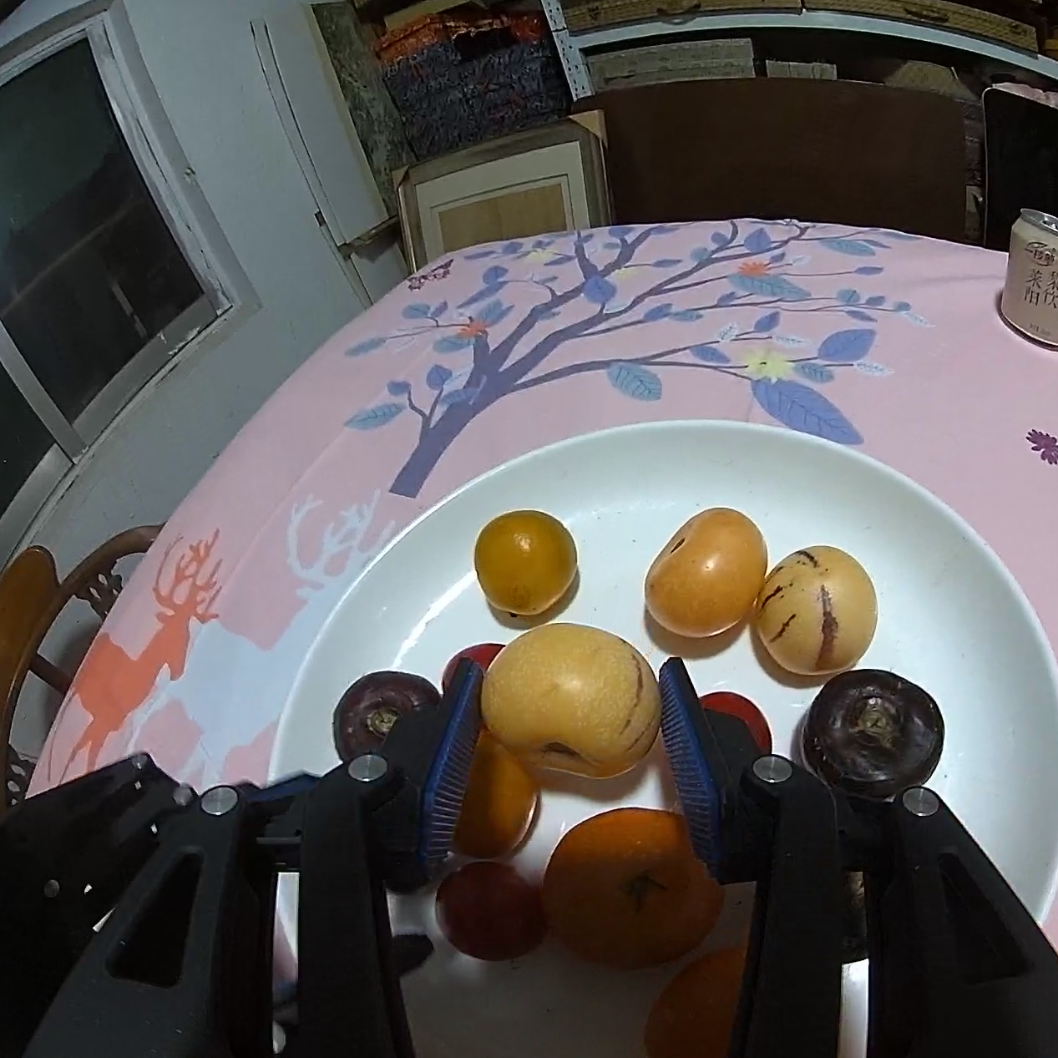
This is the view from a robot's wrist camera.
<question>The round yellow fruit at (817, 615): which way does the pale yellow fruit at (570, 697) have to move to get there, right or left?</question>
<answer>right</answer>
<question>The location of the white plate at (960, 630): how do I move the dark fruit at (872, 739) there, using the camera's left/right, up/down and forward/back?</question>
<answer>4.7 cm right, 2.4 cm up, 1.8 cm forward</answer>
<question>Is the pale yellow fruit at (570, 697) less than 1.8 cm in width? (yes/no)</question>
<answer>no</answer>
